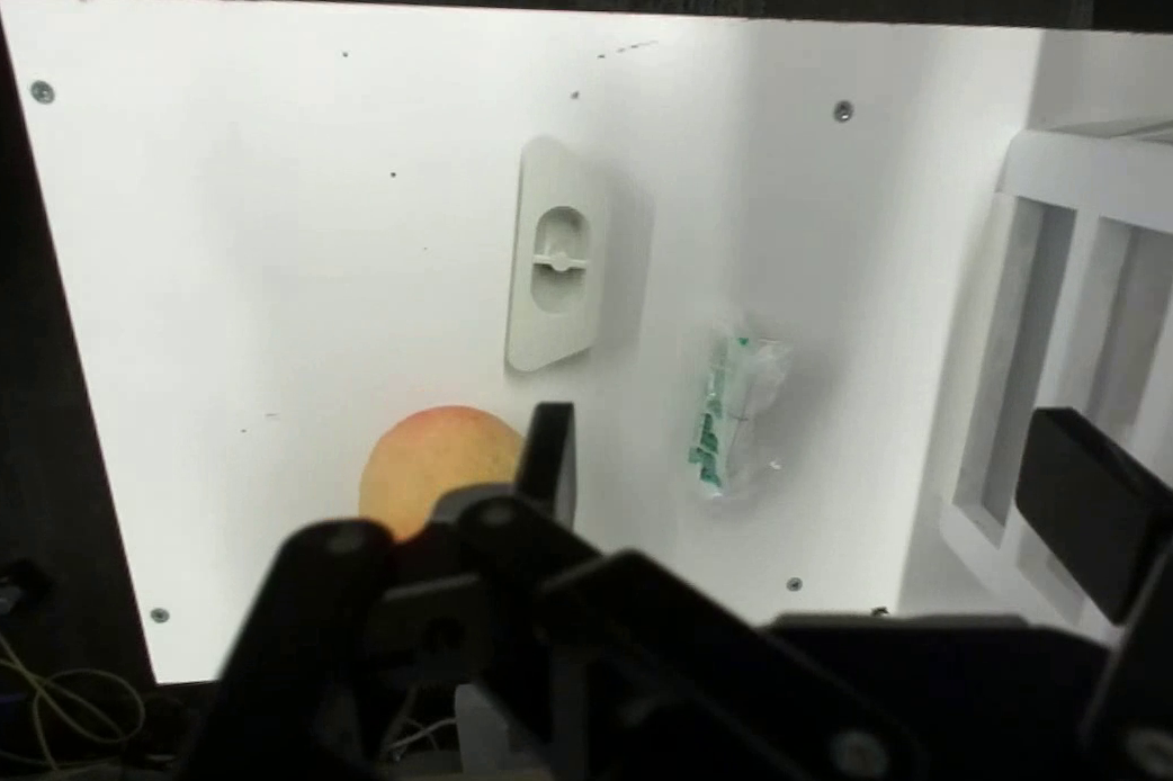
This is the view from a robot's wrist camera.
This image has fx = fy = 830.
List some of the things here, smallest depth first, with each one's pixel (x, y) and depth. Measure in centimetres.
orange peach: [431, 454], 30.3 cm
white plastic handle: [561, 233], 32.8 cm
clear plastic wrapper: [744, 371], 36.7 cm

